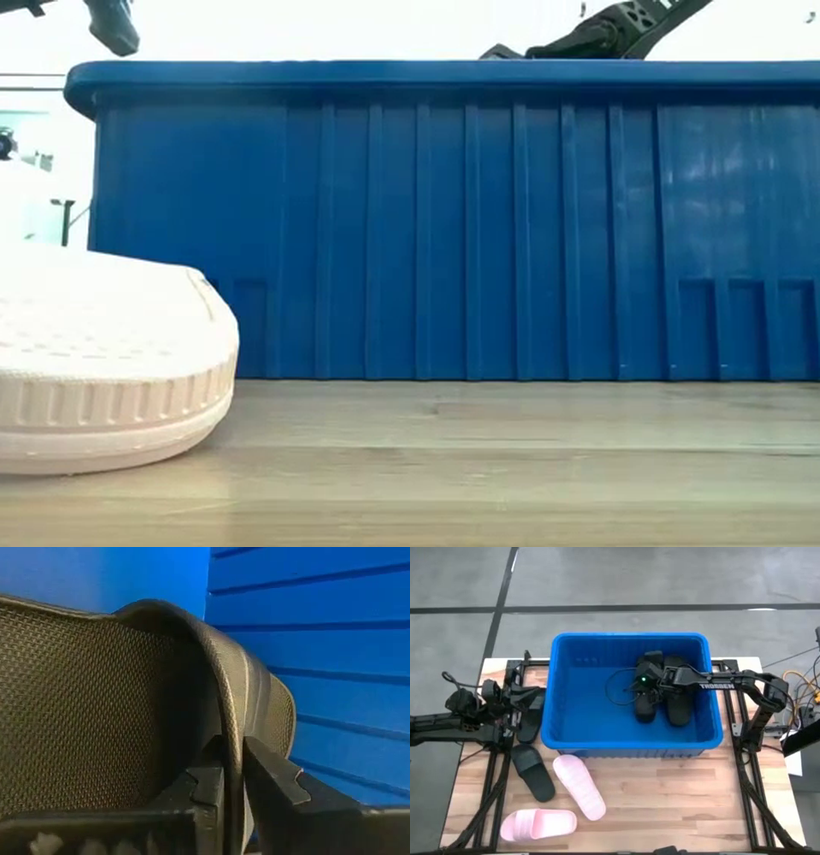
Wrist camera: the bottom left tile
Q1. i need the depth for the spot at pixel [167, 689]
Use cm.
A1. Roughly 13.6 centimeters from the viewpoint.

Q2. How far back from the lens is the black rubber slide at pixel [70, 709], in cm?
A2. 11.3 centimeters or so.

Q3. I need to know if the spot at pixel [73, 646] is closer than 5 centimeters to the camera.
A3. No.

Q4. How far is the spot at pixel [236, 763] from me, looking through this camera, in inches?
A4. Around 3.4 inches.

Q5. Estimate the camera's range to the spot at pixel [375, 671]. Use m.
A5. It's roughly 0.150 meters from the lens.

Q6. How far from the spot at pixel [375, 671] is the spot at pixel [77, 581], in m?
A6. Around 0.180 meters, point to point.

